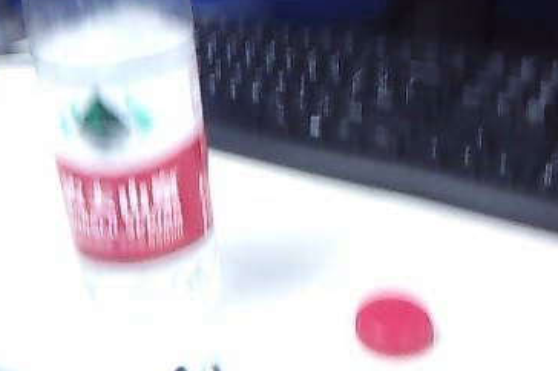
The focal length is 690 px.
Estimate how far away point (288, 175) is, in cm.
41.6
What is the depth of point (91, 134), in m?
0.26
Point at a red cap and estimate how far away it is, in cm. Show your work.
Position in the image: (393, 319)
Edges: (356, 325), (431, 325)
Span in pixels = 431 - 356 = 75 px
True span: about 3.0 cm
Depth = focal length * true span / span in pixels = 690 * 3.0 / 75 = 27.6 cm
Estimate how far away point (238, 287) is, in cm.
32.7
